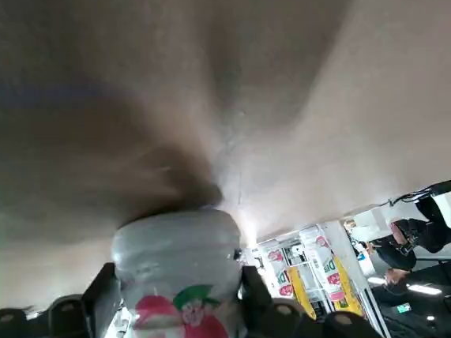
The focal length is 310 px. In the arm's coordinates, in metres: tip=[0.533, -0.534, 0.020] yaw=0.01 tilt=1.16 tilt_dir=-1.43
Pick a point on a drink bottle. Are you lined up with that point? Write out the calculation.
Drink bottle: at (179, 298)
Going straight down, the gripper lands at: (168, 223)
Gap right in the picture ≈ -0.001 m
Gap up in the picture ≈ 0.047 m (measured in the arm's xy plane; from this camera angle, the point appears below the landing spot)
Picture right, in the arm's axes = (cos(yaw), sin(yaw)) = (cos(0.01), sin(0.01)) = (1.000, 0.010)
Picture up, in the arm's axes = (-sin(yaw), cos(yaw)) = (-0.010, 1.000)
Move = gap right * picture right + gap up * picture up = -0.001 * (1.000, 0.010) + 0.047 * (-0.010, 1.000) = (-0.001, 0.047) m
Target = tip + move = (0.533, -0.534) + (-0.001, 0.047) = (0.532, -0.487) m
Length of the move = sqrt((-0.001)^2 + 0.047^2) = 0.047 m
Lined up (within 0.02 m)? 0.047 >= 0.02, so no
